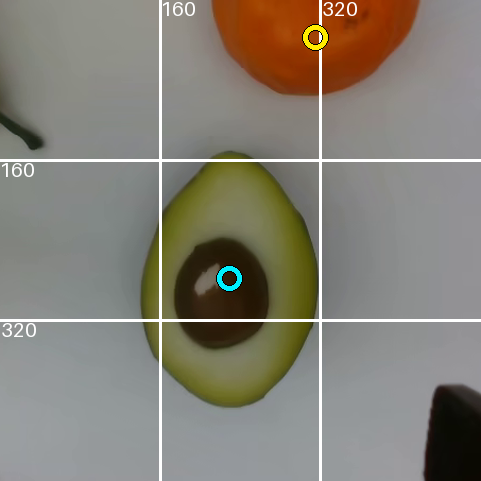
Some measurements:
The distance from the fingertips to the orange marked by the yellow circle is 6.1 inches.
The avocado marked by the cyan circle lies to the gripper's right.
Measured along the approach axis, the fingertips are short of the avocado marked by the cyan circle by 4.2 inches.
